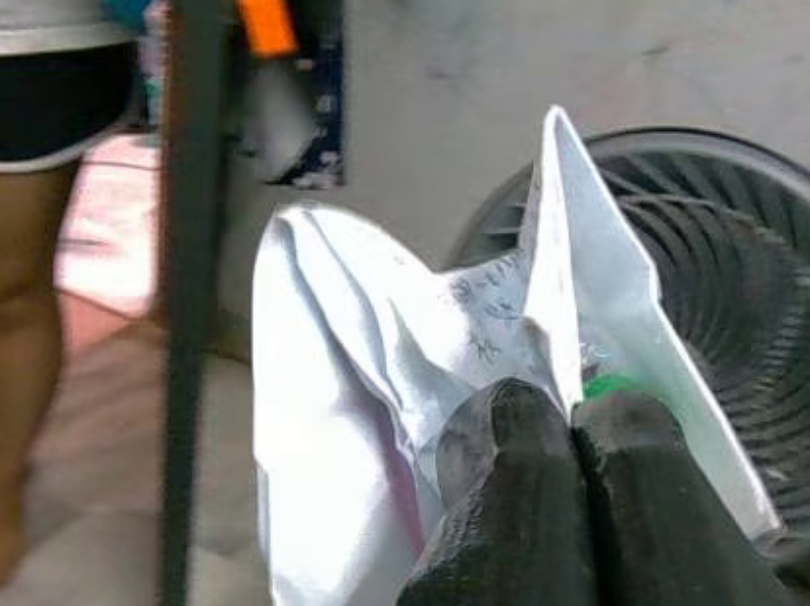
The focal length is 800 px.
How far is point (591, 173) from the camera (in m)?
0.130
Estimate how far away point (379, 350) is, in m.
0.121
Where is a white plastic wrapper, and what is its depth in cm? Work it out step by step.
Location: (371, 342)
Edge pixels: (255, 442), (670, 325)
Span in the image = sqrt((670 - 255)**2 + (442 - 325)**2) = 431 px
Physical span ~ 6.6 cm
Distance from the camera = focal length * physical span / span in the image = 800 * 6.6 / 431 = 12.3 cm
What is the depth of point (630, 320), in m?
0.130
